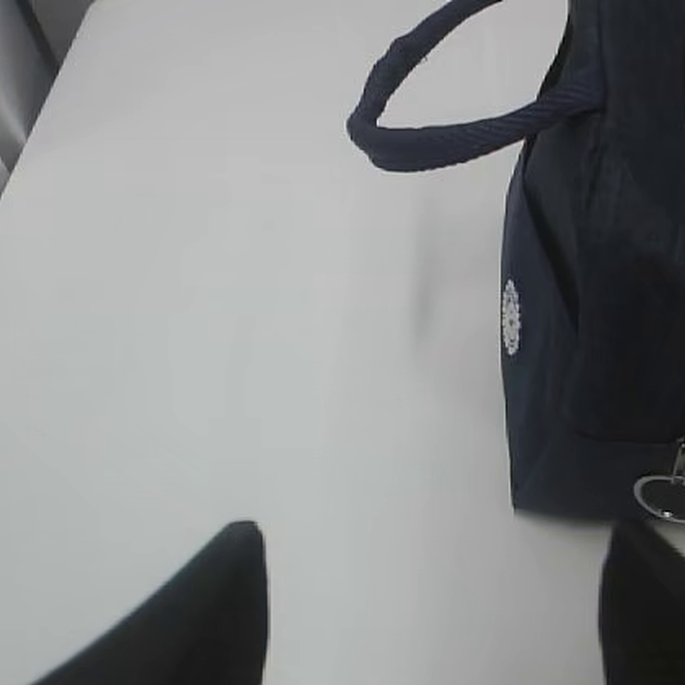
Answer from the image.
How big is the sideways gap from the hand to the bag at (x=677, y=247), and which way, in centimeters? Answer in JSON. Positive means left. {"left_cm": -7.2}
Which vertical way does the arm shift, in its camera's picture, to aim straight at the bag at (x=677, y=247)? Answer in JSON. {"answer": "up"}
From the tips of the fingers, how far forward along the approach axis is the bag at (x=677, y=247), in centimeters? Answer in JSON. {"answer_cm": 12.8}
